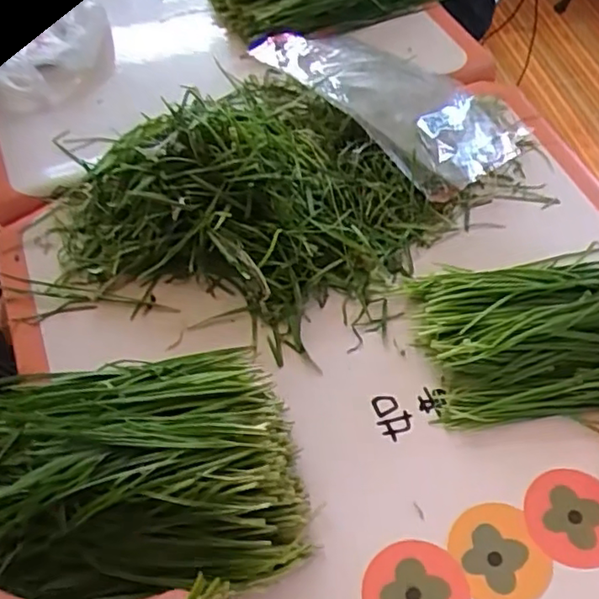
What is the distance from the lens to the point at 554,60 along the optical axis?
6.695 ft

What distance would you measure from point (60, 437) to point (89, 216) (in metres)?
0.31

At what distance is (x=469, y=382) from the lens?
67.2 cm

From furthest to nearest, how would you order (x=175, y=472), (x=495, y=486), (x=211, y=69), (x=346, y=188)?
(x=211, y=69) → (x=346, y=188) → (x=495, y=486) → (x=175, y=472)

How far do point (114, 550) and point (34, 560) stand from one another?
3.19 inches

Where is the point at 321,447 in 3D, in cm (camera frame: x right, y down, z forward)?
(2.3, 15.5, 64.3)

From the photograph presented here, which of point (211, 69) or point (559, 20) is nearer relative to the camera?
point (211, 69)

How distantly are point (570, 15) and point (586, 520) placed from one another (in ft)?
6.87

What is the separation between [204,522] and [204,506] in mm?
25

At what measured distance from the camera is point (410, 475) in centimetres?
62.9

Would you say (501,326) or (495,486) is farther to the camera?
(501,326)

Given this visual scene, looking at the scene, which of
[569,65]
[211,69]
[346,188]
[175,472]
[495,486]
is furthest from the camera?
[569,65]

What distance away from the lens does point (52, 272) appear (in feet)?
2.45

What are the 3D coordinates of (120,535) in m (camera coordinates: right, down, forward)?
(-0.161, 0.213, 0.553)

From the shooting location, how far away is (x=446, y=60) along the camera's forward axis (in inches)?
38.73

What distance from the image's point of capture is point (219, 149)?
72.9 cm

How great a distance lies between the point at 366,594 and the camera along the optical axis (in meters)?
0.57

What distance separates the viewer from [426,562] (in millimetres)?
585

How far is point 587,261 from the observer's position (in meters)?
0.76

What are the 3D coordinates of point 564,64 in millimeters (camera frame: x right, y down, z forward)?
(897, -794, 2071)

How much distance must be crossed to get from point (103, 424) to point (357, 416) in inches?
10.26

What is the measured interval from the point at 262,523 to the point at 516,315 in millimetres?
362

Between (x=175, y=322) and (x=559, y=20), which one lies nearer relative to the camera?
(x=175, y=322)
